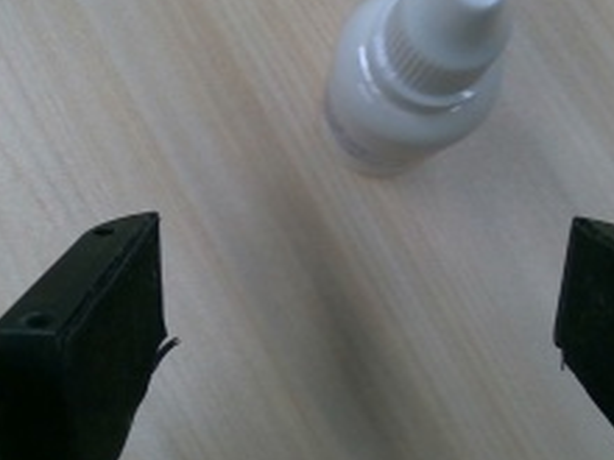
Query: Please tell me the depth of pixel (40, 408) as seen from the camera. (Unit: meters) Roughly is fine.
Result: 0.07 meters.
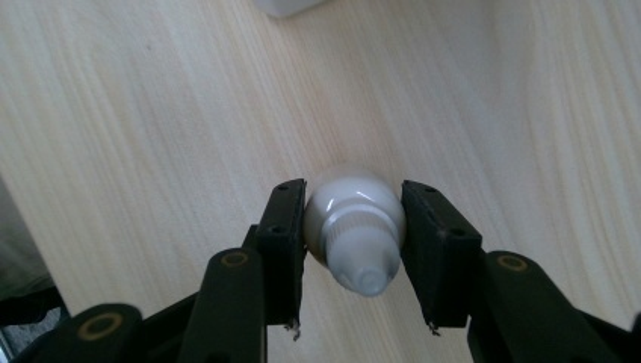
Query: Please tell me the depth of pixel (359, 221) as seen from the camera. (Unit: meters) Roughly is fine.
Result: 0.08 meters.
